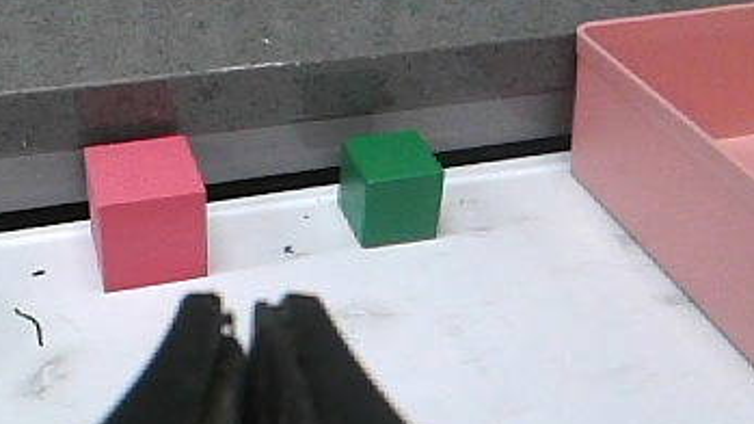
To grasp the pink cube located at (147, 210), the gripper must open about 61 mm.
